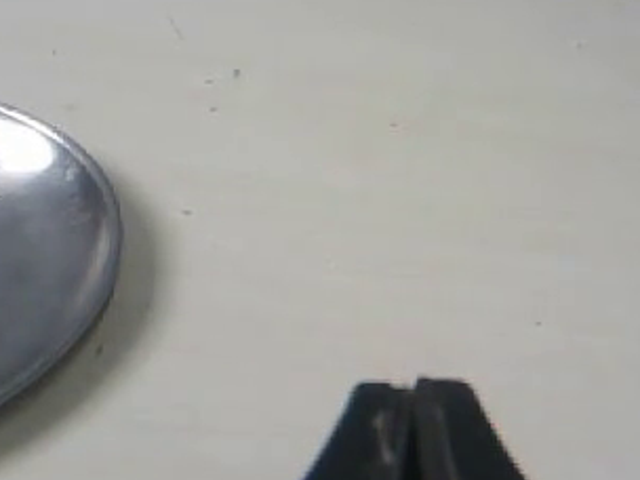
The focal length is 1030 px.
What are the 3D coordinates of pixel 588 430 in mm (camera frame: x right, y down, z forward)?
(93, 66, 356)

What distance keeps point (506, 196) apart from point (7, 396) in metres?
0.228

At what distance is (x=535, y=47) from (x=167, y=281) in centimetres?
27.8

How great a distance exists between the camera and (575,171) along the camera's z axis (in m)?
0.479

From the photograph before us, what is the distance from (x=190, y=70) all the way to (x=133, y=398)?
8.42 inches

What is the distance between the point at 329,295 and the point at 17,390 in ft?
0.387

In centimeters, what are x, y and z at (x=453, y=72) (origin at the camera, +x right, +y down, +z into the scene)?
(7.1, -8.9, 54.2)

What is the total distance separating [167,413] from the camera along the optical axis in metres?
0.348

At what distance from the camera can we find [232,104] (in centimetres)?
49.6

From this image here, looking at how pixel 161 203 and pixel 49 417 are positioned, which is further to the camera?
pixel 161 203

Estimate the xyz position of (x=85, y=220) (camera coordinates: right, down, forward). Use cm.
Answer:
(-8.7, -0.8, 40.1)

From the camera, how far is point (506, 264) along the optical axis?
42.2 centimetres

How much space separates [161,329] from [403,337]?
8.7 cm

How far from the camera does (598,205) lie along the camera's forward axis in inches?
18.12

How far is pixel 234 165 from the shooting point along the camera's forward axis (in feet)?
1.506

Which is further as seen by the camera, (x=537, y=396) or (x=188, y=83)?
(x=188, y=83)

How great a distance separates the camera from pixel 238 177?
0.451m

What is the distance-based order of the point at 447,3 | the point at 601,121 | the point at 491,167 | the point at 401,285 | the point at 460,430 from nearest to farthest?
the point at 460,430 < the point at 401,285 < the point at 491,167 < the point at 601,121 < the point at 447,3

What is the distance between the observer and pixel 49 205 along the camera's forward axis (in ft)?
1.348

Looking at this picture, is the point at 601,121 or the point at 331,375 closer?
the point at 331,375

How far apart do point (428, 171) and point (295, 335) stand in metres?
0.124

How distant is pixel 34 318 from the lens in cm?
36.9

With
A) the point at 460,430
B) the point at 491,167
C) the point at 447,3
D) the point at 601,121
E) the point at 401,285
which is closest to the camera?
the point at 460,430
